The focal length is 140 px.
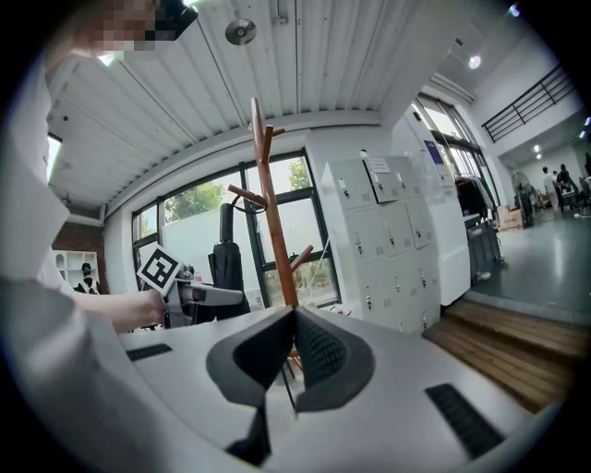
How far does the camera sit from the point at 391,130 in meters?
1.689

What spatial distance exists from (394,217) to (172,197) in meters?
3.172

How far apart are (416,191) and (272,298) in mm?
2062

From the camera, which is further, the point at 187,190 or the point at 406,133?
the point at 187,190

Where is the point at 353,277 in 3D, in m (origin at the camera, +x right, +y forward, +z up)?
(0.466, 1.081, -0.345)

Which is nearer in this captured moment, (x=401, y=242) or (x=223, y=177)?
(x=401, y=242)

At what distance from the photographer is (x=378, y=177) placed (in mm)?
1062

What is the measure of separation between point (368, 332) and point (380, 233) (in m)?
1.144

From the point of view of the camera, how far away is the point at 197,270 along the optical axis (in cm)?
117.8

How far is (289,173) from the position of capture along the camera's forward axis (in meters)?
1.925

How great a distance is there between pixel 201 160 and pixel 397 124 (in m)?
3.010

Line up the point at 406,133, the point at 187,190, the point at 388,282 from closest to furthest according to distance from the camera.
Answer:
the point at 388,282, the point at 406,133, the point at 187,190

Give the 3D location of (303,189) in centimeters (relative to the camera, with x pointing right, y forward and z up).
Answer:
(8.8, 181.8, 62.1)

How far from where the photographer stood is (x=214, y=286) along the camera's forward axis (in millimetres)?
250

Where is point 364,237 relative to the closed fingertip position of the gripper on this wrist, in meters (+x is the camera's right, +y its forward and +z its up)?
(0.532, 0.915, 0.038)

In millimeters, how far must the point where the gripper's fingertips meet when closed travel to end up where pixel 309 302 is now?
1867

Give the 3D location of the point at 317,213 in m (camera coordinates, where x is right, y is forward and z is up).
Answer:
(0.267, 1.795, 0.289)

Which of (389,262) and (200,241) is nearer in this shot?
(389,262)

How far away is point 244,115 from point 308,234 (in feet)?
5.875

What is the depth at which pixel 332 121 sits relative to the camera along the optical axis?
1585mm

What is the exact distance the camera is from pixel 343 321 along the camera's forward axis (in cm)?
8.4

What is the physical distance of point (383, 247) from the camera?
1018mm

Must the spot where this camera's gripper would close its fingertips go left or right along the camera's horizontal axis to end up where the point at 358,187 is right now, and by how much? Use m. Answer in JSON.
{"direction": "right", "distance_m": 0.518}

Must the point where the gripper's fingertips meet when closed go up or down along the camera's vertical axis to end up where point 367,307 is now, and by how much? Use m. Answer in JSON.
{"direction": "down", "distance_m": 0.519}

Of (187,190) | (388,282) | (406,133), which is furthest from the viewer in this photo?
(187,190)

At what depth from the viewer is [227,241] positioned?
0.283 metres

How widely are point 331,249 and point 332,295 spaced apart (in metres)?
0.626
